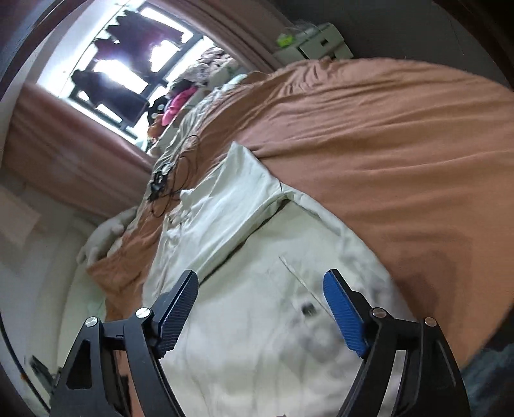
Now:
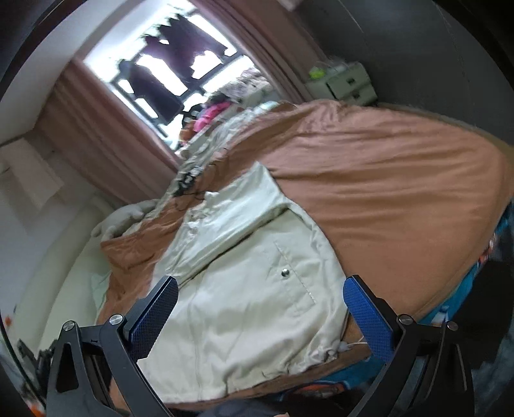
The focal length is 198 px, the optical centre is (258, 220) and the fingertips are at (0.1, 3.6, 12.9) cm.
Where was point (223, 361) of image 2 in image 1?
out of view
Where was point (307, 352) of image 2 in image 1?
out of view
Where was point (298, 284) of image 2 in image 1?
[333, 327]
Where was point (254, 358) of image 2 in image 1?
out of view
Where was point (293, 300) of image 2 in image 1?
[329, 352]
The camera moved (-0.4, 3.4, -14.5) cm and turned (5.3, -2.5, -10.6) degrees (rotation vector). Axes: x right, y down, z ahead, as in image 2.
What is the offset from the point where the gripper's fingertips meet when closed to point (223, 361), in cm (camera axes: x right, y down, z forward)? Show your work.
In image 1: out of view, so can't triangulate
Estimated depth: about 27.3 cm
Right of the camera: about -6.0 cm
Down from the camera: about 24.1 cm
From the fingertips = (right, down, depth) - fingertips = (-6.0, 24.1, 27.3) - (0.1, 3.6, 12.9) = (-6.1, 20.5, 14.4) cm
If I closed now, would that point be between the fingertips? no
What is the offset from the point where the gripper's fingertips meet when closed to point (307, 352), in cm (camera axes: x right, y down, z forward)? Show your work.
In image 1: out of view, so can't triangulate
Estimated depth: about 20.4 cm
Right of the camera: about 6.2 cm
Down from the camera: about 16.6 cm
From the fingertips = (right, down, depth) - fingertips = (6.2, 16.6, 20.4) - (0.1, 3.6, 12.9) = (6.1, 13.0, 7.5) cm
If I closed now, would that point be between the fingertips? no
